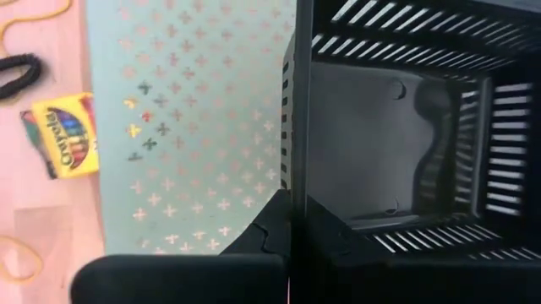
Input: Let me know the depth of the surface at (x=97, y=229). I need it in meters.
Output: Approx. 0.28m
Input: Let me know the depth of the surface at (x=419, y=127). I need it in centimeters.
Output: Approx. 17cm
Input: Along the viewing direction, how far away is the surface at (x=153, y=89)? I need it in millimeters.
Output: Approx. 154mm
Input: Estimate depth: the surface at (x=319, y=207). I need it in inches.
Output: Approx. 3in
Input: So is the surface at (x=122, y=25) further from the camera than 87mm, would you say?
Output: Yes
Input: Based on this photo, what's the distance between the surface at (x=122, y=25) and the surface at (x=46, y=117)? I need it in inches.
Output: Approx. 6in
